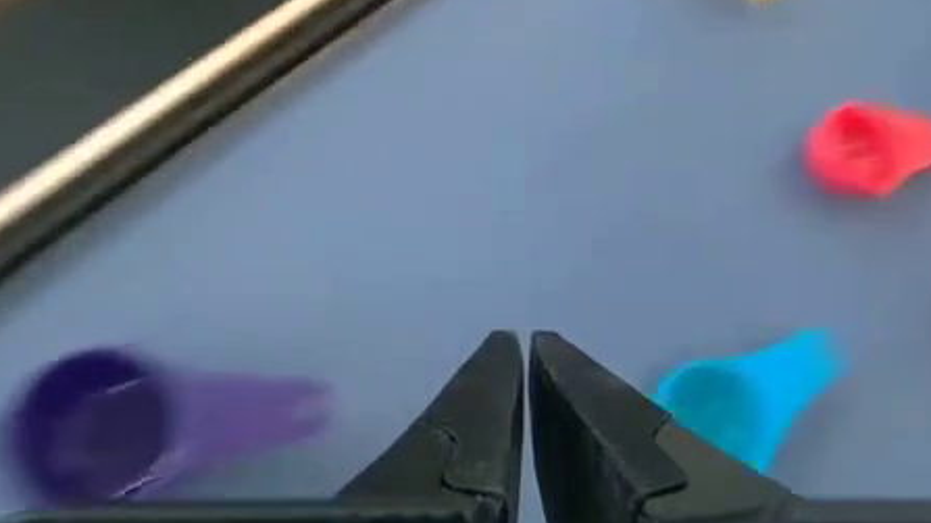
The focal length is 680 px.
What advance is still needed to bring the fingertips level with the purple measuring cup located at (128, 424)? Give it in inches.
7.1
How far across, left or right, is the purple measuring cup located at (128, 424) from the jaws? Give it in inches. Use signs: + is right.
-6.9
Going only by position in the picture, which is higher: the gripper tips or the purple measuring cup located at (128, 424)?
the gripper tips
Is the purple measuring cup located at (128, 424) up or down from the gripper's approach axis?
down
